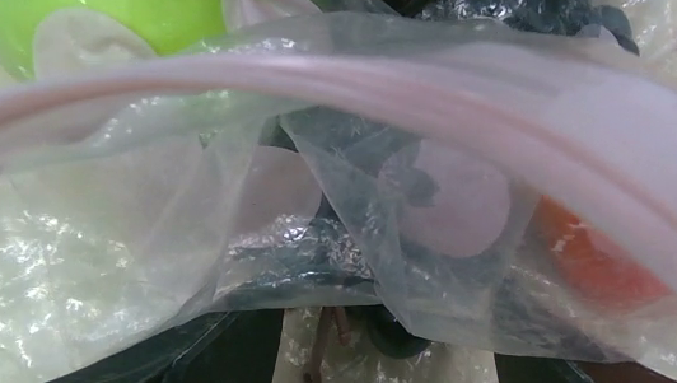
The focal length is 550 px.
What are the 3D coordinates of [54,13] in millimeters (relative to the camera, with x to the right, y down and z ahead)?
(-52, -33, 108)

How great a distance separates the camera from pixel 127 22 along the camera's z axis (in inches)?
4.22

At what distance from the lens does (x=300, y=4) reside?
112 mm

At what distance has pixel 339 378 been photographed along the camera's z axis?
6.32 inches

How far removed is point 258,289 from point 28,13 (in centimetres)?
6.9

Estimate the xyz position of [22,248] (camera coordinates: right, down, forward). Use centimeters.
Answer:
(-8.7, 1.6, 16.6)

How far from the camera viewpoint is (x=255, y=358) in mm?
125

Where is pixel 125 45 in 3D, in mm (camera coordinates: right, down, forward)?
(-39, -27, 109)

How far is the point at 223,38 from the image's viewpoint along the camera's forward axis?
0.11 m

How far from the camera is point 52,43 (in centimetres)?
11.1

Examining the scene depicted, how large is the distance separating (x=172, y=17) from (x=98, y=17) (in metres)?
0.01

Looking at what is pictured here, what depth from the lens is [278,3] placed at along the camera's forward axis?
0.359 feet

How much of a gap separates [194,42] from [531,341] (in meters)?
0.08

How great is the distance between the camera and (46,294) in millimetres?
164

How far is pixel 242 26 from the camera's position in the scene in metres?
0.11
